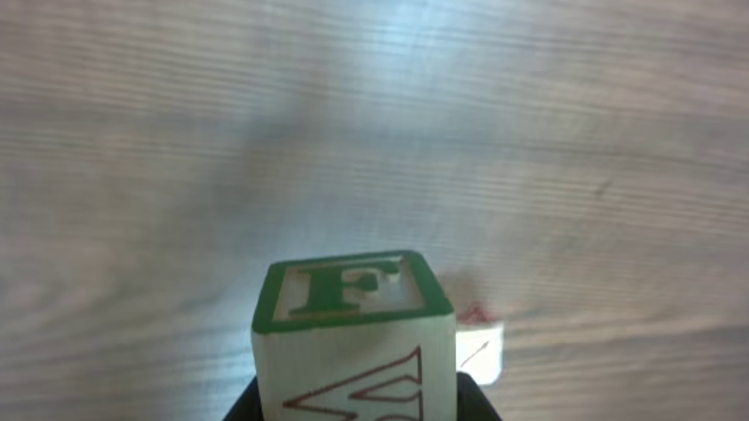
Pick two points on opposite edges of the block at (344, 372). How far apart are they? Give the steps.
True size ≈ 3.1 cm
Endpoints: (259, 377), (455, 366)
Apparent size = sqrt((455 - 259)^2 + (377 - 366)^2) = 196 px
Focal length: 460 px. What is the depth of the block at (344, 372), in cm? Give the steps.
Distance from the camera = focal length * true size / apparent size = 460 * 3.1 / 196 = 7.3 cm
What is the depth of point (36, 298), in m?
0.24
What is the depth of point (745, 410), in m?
0.29
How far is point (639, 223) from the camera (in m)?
0.24
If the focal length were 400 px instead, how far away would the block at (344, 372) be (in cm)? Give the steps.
Distance from the camera = focal length * true size / apparent size = 400 * 3.1 / 196 = 6.3 cm
